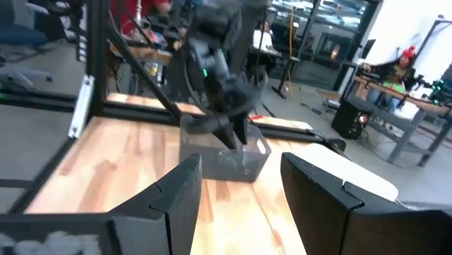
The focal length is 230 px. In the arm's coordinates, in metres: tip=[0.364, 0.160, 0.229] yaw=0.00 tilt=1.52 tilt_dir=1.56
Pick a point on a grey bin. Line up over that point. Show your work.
Grey bin: at (226, 162)
Going straight down, the gripper lands: below the picture
Offset right in the picture ≈ 0.027 m
Offset up in the picture ≈ 0.310 m
Picture right, in the arm's axes = (cos(yaw), sin(yaw)) = (cos(0.00), sin(0.00)) = (1.000, 0.000)
Picture up, in the arm's axes = (-sin(yaw), cos(yaw)) = (0.000, 1.000)
Move = offset right × picture right + offset up × picture up = 0.027 × (1.000, 0.000) + 0.310 × (0.000, 1.000) = (0.027, 0.310) m
Target = tip + move = (0.364, 0.160) + (0.027, 0.310) = (0.391, 0.470) m
Distance to move = √(0.027² + 0.310²) = 0.311 m
Lined up before moving (within 0.02 m)? 0.311 ≥ 0.02, so no
